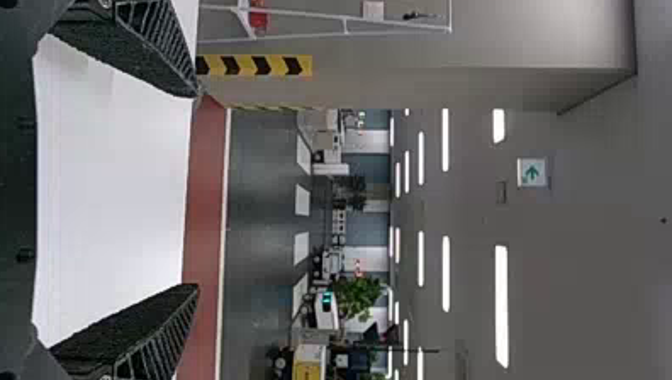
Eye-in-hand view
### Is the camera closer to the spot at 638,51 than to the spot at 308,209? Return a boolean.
True

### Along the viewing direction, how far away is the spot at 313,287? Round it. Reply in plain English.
Maybe 8.9 m.

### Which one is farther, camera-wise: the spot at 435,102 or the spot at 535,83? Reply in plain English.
The spot at 435,102 is farther.

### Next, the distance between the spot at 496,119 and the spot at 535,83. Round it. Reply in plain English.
I'd say 2.0 m.

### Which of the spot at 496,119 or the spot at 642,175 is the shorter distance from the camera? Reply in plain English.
The spot at 642,175 sits closer.

